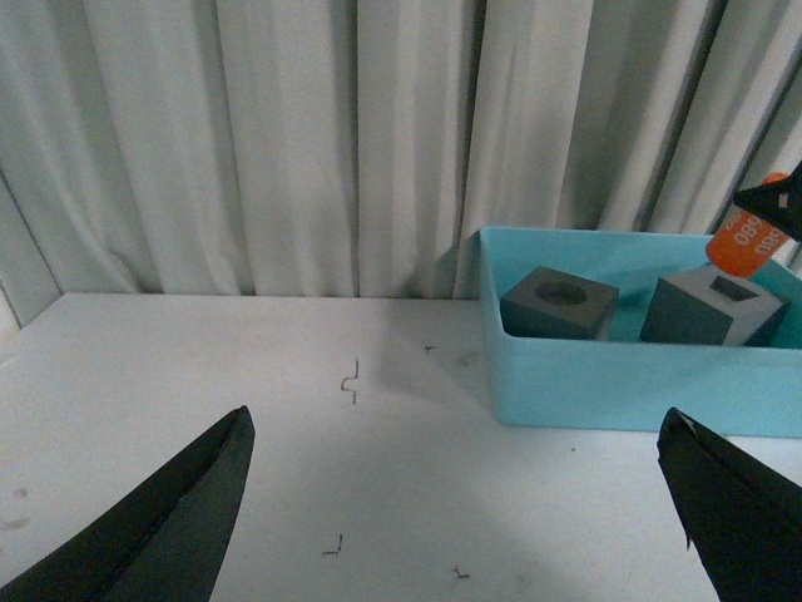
In the photo, the orange cylinder at (x=749, y=236) is found to the right of the gripper.
The camera is separated from the orange cylinder at (x=749, y=236) by 40.2 centimetres.
